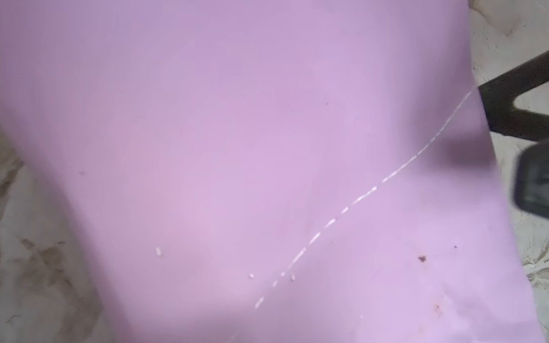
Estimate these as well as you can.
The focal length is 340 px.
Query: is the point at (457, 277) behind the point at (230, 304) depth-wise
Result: yes
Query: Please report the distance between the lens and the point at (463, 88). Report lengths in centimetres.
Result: 12.0 centimetres
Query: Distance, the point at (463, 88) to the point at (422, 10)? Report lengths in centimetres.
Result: 2.7 centimetres
